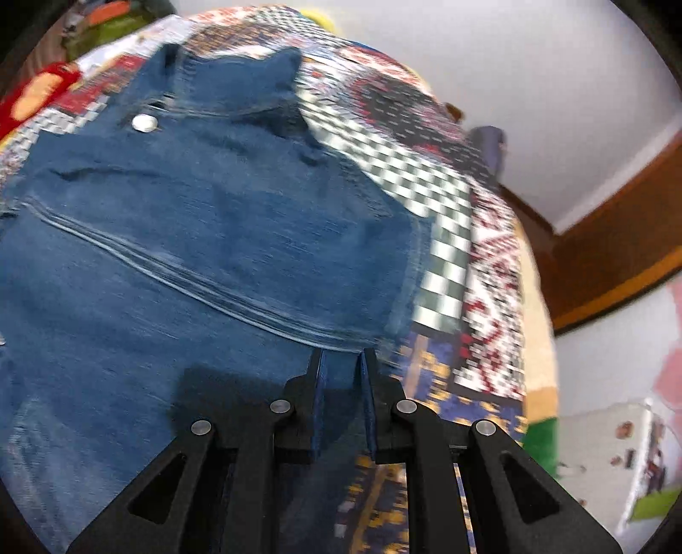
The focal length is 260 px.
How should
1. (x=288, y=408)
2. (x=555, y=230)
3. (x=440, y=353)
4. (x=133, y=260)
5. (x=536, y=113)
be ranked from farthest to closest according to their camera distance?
(x=555, y=230) → (x=536, y=113) → (x=440, y=353) → (x=133, y=260) → (x=288, y=408)

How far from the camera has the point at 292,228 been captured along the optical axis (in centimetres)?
14.3

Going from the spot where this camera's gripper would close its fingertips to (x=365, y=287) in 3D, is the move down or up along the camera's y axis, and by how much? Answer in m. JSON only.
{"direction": "up", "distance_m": 0.037}

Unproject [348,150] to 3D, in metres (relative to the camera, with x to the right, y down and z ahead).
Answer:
(0.004, -0.124, 0.215)

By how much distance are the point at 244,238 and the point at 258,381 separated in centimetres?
7.4

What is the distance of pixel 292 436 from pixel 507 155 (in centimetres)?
178.5

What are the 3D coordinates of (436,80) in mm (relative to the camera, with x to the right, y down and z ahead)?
(478, -1072, 982)

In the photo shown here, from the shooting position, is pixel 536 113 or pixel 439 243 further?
pixel 536 113

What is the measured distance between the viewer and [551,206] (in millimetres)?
1429

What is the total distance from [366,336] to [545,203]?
2063mm

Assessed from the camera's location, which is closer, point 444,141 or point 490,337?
point 490,337

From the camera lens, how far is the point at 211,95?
15.6 centimetres

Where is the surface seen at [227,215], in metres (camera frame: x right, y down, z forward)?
(-0.067, -0.041, 0.135)

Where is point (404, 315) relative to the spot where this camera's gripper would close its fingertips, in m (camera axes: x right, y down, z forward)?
(0.033, -0.020, 0.016)

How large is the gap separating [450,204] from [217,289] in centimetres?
21.0

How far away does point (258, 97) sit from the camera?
0.532 feet

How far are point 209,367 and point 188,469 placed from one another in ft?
0.201

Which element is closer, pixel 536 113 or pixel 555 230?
pixel 536 113

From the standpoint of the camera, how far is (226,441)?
6.2 cm

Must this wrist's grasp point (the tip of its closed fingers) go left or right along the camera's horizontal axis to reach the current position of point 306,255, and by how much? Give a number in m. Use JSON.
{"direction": "left", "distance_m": 0.021}

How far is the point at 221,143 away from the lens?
0.528 feet

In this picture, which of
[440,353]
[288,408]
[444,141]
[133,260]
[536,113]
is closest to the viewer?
[288,408]

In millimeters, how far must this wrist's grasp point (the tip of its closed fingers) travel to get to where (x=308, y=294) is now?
38

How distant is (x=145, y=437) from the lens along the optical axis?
0.074 meters

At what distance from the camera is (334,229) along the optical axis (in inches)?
6.01

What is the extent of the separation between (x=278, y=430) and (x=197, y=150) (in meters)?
0.191

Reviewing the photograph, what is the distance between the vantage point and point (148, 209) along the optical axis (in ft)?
0.412
